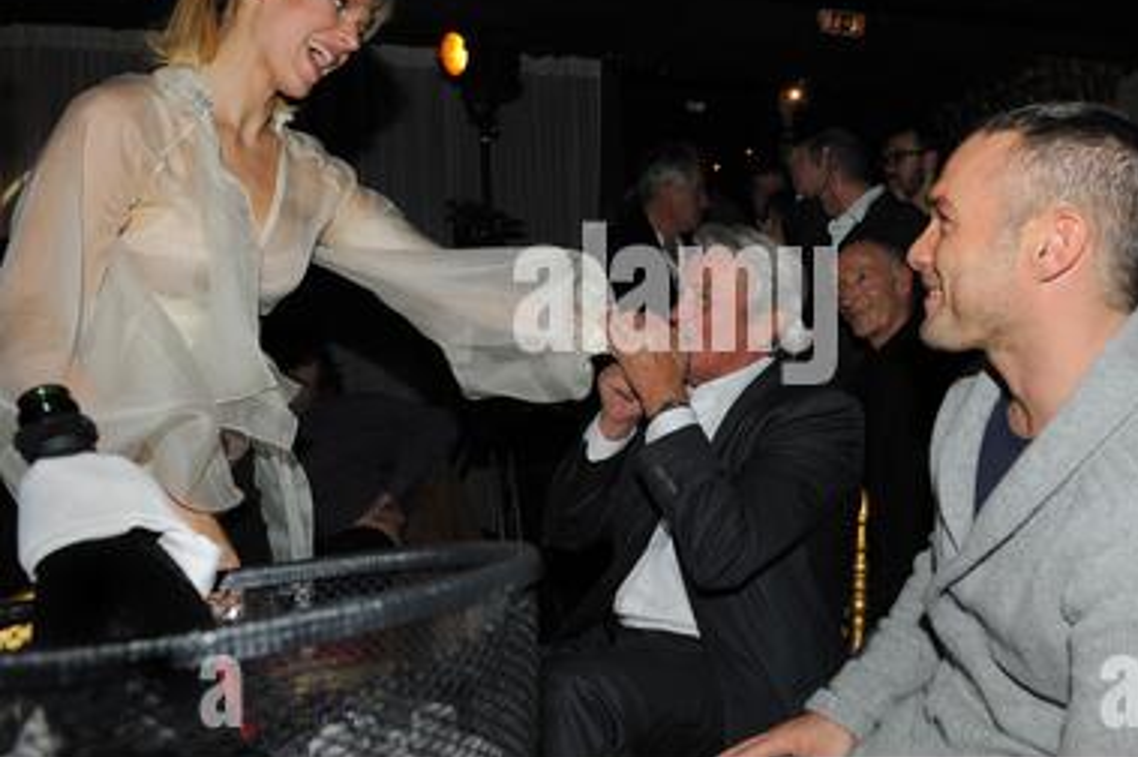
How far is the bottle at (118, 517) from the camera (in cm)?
76.1
